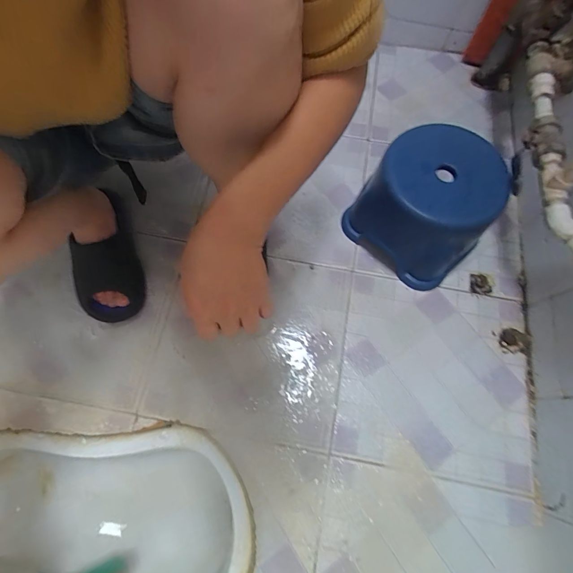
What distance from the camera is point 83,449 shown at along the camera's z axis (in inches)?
19.85

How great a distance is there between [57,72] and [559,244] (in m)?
0.58

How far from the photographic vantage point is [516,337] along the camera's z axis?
52.8cm

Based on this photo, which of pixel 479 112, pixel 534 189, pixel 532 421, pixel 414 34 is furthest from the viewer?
pixel 414 34

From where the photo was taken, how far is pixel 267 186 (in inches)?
11.56

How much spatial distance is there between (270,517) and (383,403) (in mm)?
226

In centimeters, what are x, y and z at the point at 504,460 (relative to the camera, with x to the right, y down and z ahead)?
(31.5, 25.2, 48.2)

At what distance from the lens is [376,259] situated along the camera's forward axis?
1.914 feet

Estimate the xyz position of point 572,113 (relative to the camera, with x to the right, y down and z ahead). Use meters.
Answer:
(0.400, -0.242, 0.465)

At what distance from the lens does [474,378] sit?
0.52 meters

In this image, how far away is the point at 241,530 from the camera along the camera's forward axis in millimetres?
459

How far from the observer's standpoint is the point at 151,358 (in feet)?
1.75

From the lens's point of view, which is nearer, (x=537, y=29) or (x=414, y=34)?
(x=537, y=29)

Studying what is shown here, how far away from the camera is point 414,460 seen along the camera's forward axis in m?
0.48

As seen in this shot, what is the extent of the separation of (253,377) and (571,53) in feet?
2.29

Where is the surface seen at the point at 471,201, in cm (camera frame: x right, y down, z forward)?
(27.3, -12.5, 49.1)

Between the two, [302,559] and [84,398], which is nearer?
[302,559]

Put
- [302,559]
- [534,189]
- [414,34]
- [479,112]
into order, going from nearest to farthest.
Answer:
[302,559], [534,189], [479,112], [414,34]

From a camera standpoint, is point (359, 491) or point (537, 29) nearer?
point (359, 491)

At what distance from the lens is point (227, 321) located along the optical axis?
30.7 centimetres

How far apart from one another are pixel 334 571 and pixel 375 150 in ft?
2.28

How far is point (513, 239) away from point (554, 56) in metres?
0.29

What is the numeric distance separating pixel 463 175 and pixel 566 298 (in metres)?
0.22
